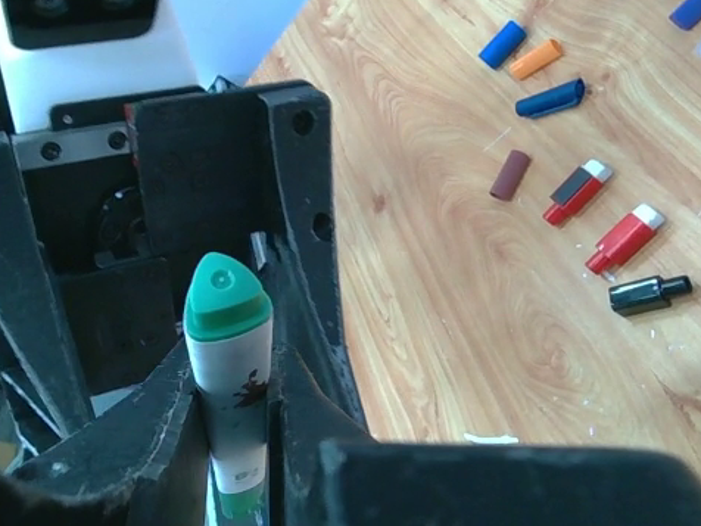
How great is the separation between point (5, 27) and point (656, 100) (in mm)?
325

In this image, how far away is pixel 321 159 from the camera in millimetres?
198

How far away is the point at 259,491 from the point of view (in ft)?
0.442

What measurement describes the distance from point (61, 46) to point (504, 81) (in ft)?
1.103

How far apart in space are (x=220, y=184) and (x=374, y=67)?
40.9 centimetres

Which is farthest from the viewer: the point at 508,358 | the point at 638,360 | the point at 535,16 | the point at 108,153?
the point at 535,16

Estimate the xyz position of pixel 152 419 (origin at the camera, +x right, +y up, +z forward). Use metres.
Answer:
(-0.029, -0.023, 0.089)

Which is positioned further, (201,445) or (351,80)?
(351,80)

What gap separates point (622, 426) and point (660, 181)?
0.125 metres

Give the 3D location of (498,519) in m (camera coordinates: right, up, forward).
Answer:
(0.007, -0.013, 0.033)

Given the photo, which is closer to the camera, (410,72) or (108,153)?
(108,153)

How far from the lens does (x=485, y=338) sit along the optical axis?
38.5 centimetres

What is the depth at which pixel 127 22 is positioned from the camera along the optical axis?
6.94 inches

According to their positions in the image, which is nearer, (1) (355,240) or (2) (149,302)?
(2) (149,302)

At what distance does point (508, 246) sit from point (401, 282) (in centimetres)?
8.5

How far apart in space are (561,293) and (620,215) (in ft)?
0.164

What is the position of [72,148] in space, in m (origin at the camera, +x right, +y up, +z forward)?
(-0.082, 0.034, 0.179)

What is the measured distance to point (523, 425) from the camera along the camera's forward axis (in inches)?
13.69

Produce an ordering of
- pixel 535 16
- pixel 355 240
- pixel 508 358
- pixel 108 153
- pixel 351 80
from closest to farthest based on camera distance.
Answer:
pixel 108 153
pixel 508 358
pixel 535 16
pixel 355 240
pixel 351 80

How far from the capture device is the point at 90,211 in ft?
0.620

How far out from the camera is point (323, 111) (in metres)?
0.197

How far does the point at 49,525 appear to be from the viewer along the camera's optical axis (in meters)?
0.042

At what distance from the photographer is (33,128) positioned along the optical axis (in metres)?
0.178
